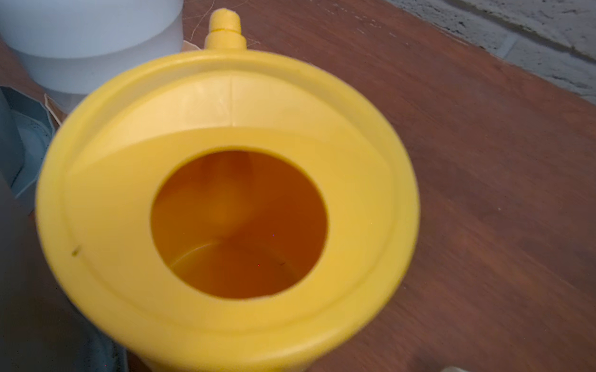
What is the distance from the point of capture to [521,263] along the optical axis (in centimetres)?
23.1

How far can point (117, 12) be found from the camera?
0.534 ft

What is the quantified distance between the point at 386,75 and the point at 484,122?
9.4cm

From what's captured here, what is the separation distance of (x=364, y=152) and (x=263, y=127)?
0.027 meters

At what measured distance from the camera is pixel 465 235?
237mm

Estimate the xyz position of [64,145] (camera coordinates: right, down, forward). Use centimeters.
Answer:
(-5.4, -0.9, 6.7)

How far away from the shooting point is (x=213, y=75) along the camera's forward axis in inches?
3.55

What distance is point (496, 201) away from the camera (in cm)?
26.3

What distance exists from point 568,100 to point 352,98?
359mm

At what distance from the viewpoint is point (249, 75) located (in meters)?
0.093

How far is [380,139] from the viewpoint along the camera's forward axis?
87 mm

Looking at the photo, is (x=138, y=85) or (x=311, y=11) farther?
(x=311, y=11)

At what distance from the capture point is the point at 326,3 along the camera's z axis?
1.334 ft

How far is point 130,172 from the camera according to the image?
7.1cm

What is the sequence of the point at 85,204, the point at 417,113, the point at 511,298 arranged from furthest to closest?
the point at 417,113, the point at 511,298, the point at 85,204

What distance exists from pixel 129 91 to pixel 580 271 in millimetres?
286

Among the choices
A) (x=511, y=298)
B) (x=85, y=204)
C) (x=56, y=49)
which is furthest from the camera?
(x=511, y=298)

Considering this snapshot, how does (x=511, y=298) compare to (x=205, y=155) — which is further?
(x=511, y=298)

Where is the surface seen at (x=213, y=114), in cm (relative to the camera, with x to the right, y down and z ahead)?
(-2.3, -1.8, 8.6)

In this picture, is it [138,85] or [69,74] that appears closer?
[138,85]

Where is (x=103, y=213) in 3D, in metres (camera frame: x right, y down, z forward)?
(-0.041, 0.005, 0.061)

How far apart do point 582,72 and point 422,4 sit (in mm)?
186

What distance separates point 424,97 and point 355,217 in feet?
0.938
